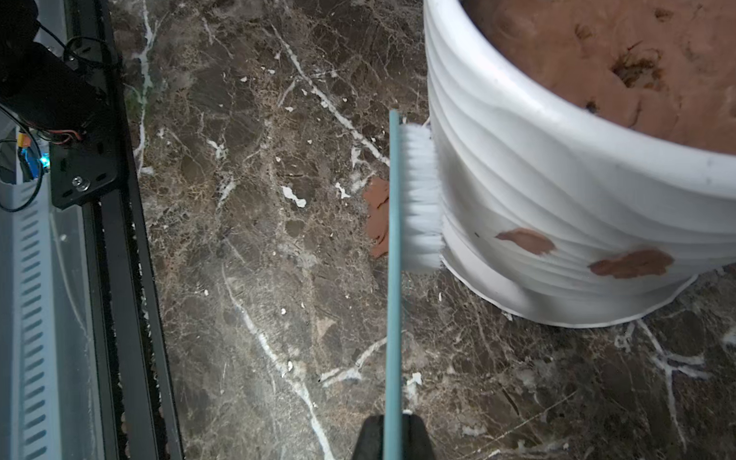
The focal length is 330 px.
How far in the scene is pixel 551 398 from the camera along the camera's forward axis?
0.212m

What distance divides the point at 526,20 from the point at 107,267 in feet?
1.224

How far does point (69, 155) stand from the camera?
359 millimetres

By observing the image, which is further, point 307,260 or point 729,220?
point 307,260

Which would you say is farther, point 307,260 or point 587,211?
point 307,260

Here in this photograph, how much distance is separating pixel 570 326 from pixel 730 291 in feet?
0.378

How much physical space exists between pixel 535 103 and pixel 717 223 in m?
0.059

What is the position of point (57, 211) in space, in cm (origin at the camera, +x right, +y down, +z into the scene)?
(-30.3, -1.7, 34.3)

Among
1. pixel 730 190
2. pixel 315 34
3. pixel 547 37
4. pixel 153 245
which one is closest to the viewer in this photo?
pixel 730 190

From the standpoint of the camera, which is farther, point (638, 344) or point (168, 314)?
point (168, 314)

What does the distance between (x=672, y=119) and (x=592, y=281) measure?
0.238 feet

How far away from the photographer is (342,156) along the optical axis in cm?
30.9

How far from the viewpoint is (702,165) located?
7.4 centimetres

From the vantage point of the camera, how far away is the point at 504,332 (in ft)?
0.759

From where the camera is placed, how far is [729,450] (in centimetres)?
18.4

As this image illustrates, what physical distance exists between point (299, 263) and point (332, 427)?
120 mm

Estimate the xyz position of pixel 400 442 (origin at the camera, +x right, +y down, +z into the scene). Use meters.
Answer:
(0.007, 0.044, 0.072)

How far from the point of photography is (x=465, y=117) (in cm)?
11.2

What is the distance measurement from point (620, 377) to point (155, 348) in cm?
35.2

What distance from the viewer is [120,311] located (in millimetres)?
297

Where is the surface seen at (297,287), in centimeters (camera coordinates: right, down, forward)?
(-5.6, 4.4, 27.3)

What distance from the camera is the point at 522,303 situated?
20.6cm

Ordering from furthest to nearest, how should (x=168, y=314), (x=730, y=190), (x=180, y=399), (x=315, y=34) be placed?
1. (x=315, y=34)
2. (x=168, y=314)
3. (x=180, y=399)
4. (x=730, y=190)
